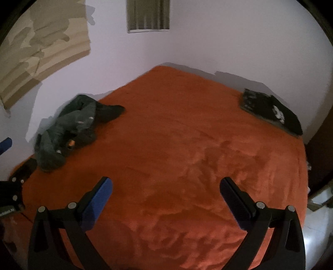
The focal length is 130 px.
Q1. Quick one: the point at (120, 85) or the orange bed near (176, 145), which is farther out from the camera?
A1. The point at (120, 85), I'd say.

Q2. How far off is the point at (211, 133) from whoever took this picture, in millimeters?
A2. Maybe 594 millimeters.

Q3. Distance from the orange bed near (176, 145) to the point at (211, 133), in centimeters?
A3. 18.9 centimeters or so.

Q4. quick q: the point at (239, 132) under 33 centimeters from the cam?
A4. No

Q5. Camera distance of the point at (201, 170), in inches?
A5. Depth: 18.6 inches.

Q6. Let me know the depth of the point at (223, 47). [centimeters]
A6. I'd estimate 82.4 centimeters.

